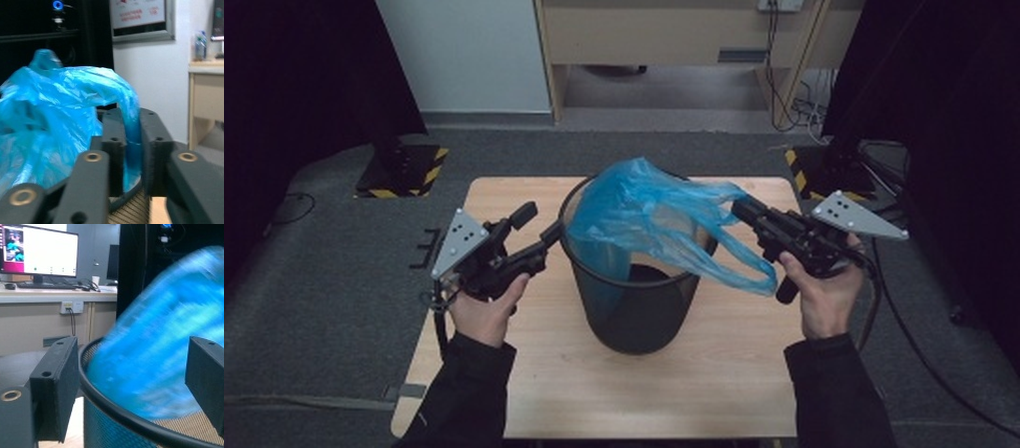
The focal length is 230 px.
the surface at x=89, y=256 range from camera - 4.7 meters
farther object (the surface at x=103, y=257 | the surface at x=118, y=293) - the surface at x=103, y=257
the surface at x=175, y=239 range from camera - 1.5 meters
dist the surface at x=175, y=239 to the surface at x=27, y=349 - 1.2 meters
